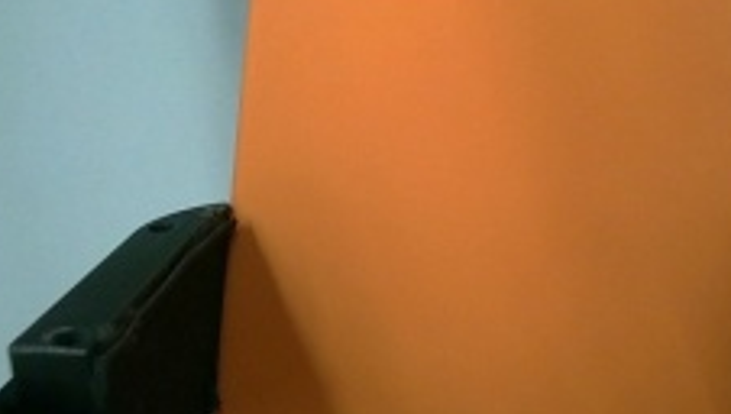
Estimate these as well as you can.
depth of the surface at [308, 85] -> 8.9 centimetres.
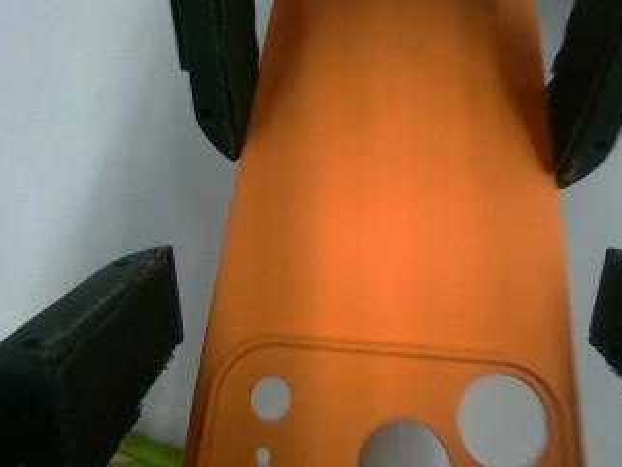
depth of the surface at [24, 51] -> 21.7 centimetres.
